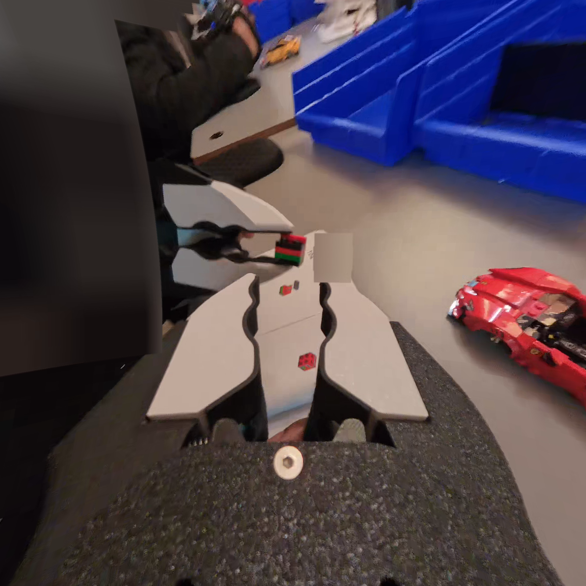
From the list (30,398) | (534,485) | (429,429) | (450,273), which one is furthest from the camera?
(450,273)

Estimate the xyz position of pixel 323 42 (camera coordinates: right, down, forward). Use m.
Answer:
(0.098, -0.794, 0.780)

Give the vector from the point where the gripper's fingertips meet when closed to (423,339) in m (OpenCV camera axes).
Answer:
(0.113, 0.049, 0.066)

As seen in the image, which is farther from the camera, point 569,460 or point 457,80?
point 457,80

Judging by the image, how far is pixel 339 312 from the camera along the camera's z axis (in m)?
0.10

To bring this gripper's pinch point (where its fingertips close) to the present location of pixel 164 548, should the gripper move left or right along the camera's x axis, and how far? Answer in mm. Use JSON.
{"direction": "left", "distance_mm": 19}

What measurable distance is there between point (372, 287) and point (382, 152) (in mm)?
193

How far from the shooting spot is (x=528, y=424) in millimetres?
162

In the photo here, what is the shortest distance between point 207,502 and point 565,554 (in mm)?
207

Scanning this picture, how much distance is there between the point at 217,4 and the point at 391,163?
2.144 ft

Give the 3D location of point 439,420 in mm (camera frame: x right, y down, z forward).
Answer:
(37, 32, 62)

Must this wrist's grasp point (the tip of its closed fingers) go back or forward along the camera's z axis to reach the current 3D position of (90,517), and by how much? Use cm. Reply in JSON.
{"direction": "back", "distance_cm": 9.9}

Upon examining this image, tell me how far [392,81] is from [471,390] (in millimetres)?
568

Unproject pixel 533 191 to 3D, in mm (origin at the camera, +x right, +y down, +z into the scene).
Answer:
(260, -110, 266)

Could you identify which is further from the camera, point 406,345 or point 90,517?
point 406,345

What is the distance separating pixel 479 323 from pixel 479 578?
0.19 metres

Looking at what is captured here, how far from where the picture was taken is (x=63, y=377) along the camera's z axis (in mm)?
186

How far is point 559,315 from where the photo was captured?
172 mm

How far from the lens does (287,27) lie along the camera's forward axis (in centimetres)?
104.9

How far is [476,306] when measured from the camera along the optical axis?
0.624 ft

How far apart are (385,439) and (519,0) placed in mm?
498

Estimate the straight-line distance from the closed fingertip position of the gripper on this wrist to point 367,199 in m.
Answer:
0.24

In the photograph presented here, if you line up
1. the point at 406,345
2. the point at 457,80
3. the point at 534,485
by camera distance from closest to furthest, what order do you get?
the point at 406,345
the point at 534,485
the point at 457,80

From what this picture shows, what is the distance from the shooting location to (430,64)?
0.857 feet

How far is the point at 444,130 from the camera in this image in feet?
0.90

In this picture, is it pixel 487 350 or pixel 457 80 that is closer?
pixel 487 350

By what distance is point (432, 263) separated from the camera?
0.25m
